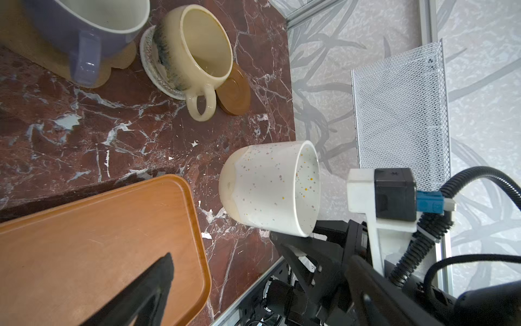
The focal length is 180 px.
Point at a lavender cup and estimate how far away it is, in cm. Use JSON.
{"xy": [91, 28], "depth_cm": 15.5}
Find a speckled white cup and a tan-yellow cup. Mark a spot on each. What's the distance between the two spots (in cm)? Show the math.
Speckled white cup: pixel (270, 175), depth ~ 16.4 cm
Tan-yellow cup: pixel (207, 50), depth ~ 29.4 cm
Difference across the image ~ 20.2 cm
Depth difference = 29.4 - 16.4 = 13.0 cm
Straight-line distance = sqrt(difference across the image**2 + depth difference**2) = sqrt(20.2**2 + 13.0**2) = 24.0 cm
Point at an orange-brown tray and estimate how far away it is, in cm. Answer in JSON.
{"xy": [76, 250], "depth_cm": 20.2}
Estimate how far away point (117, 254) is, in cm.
23.0
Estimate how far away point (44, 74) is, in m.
0.192
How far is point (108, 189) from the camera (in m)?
0.229
